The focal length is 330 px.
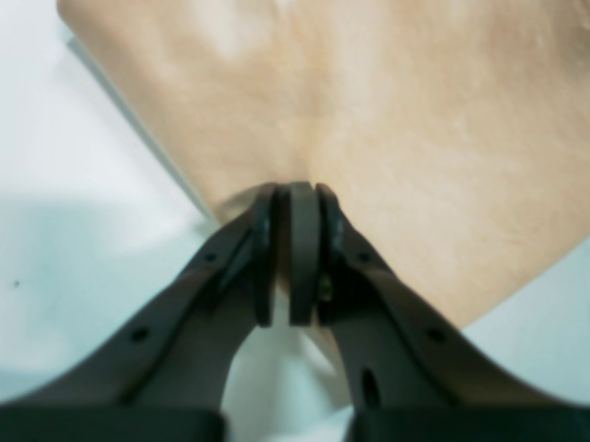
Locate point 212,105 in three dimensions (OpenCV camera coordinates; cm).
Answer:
(-3.0, -4.1, 11.9)

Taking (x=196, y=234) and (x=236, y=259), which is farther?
(x=196, y=234)

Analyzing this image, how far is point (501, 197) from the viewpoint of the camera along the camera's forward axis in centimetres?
13.8

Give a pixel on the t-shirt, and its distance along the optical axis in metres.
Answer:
(385, 91), 0.133 metres

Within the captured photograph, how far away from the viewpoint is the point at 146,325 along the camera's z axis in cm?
6.3

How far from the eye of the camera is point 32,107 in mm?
119

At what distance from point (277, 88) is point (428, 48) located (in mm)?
64

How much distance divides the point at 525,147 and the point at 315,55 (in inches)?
3.80

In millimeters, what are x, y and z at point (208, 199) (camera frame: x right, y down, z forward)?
(-32, -8, 121)

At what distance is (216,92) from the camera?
11.9cm

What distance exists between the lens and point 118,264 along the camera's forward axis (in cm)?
12.2

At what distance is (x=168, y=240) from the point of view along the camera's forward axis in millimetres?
122

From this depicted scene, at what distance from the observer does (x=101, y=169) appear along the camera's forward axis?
12.1 cm

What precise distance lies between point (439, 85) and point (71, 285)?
163mm

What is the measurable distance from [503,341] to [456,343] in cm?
9.9

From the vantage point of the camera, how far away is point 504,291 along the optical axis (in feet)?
0.446

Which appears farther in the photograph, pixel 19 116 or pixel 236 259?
pixel 19 116
